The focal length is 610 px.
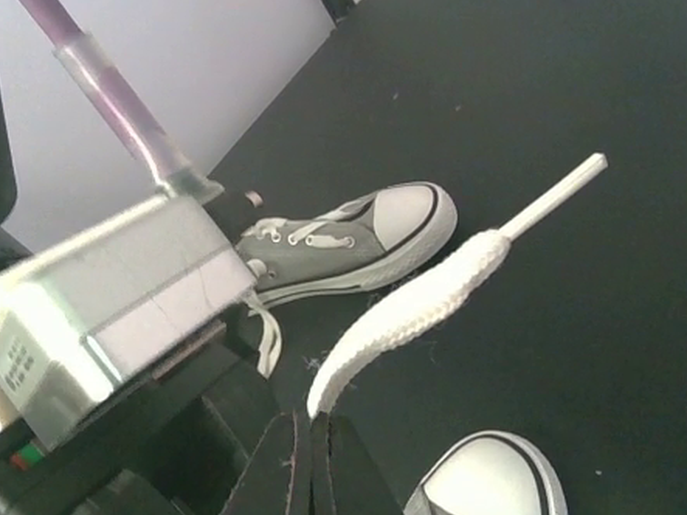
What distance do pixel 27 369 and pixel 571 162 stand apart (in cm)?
45.0

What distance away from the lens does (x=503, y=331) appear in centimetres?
42.5

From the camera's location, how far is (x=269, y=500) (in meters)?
0.07

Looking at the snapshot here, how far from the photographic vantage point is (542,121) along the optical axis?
0.52m

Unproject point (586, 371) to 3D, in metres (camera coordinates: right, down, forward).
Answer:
(0.147, 0.069, 0.383)

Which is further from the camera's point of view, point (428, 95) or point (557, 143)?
point (428, 95)

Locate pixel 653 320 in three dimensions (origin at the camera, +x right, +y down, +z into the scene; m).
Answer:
(0.187, 0.038, 0.383)

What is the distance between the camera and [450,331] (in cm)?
44.5

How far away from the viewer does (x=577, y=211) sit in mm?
454

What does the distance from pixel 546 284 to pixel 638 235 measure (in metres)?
0.07

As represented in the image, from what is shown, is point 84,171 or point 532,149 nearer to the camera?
point 532,149

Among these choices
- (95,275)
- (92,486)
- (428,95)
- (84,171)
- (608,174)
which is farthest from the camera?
(84,171)

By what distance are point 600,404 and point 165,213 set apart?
32.6 cm

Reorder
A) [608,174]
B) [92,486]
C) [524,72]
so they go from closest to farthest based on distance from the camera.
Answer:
[92,486] → [608,174] → [524,72]

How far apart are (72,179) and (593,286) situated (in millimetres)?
550

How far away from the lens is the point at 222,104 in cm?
76.7

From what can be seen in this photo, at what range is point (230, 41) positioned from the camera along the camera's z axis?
2.472ft

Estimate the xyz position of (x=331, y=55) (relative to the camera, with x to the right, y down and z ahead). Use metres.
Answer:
(-0.016, -0.258, 0.766)

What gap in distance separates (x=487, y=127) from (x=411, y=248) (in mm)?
160

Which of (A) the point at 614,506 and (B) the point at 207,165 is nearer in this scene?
(A) the point at 614,506

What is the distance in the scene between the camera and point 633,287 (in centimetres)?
40.0

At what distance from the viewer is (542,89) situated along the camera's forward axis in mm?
547

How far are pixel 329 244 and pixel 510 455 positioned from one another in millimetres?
211
